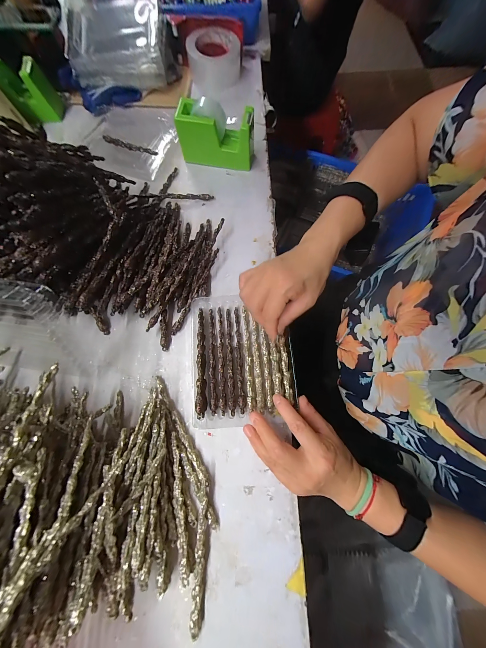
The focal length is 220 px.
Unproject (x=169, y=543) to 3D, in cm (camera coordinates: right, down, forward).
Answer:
(-8.5, 25.5, 25.0)

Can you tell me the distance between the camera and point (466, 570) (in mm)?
227

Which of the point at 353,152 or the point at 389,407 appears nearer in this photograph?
the point at 389,407

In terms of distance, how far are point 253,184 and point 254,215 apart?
7.5 centimetres

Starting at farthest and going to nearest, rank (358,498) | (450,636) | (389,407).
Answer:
1. (450,636)
2. (358,498)
3. (389,407)

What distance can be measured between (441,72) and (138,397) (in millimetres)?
2985

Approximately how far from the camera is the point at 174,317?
1.095 feet

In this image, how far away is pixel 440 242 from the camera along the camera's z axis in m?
0.189

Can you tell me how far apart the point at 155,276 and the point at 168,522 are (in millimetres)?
317

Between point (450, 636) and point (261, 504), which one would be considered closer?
point (261, 504)

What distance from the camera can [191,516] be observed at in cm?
26.3

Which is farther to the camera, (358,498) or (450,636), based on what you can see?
(450,636)

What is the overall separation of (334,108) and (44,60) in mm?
1199

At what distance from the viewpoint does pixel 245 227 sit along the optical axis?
38.5 cm

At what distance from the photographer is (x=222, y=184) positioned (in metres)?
0.414

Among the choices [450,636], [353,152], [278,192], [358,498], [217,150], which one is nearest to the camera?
[358,498]

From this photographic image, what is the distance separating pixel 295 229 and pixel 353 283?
29.3cm

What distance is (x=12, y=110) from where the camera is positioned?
0.406 meters

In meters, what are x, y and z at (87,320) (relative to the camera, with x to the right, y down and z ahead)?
(-0.242, -0.004, 0.341)

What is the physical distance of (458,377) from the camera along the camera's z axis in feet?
0.549

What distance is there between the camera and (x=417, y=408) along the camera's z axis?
19.4cm

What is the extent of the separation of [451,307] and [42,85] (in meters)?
0.758

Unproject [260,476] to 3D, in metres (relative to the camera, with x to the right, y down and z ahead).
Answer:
(0.023, 0.198, 0.279)
